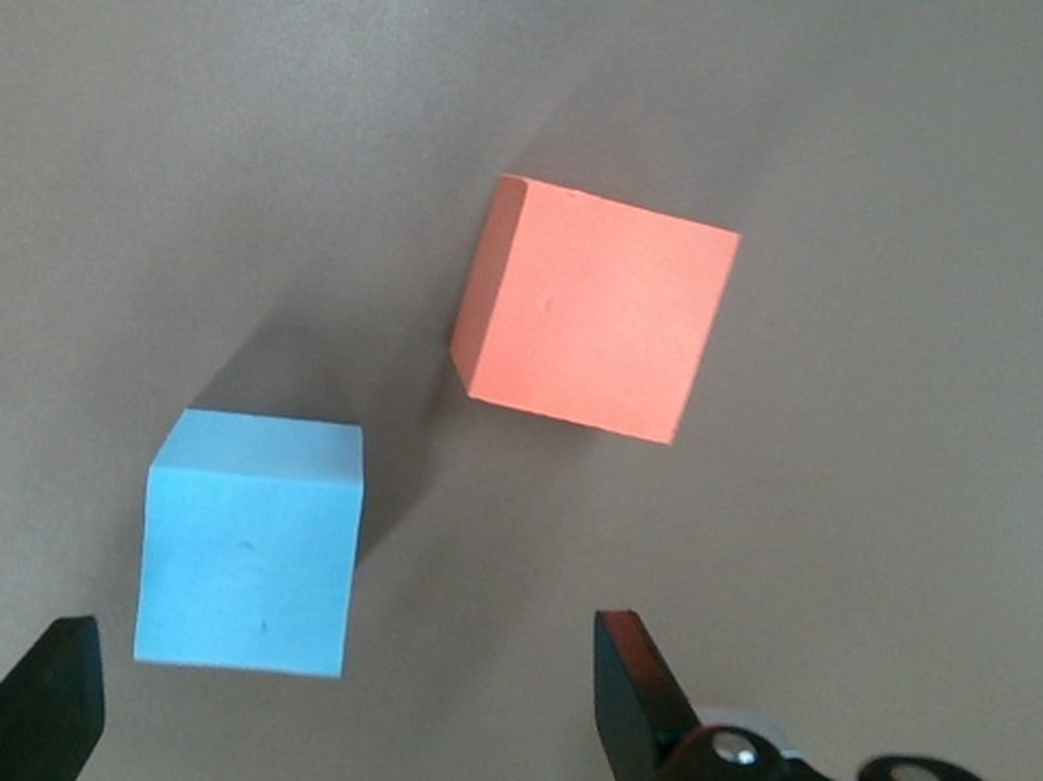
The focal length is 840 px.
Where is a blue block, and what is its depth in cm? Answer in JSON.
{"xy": [252, 535], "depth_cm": 23.7}
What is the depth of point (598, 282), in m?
0.227
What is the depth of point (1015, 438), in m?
0.308
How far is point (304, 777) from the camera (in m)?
0.318
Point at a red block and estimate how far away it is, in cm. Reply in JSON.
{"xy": [593, 293], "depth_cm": 22.7}
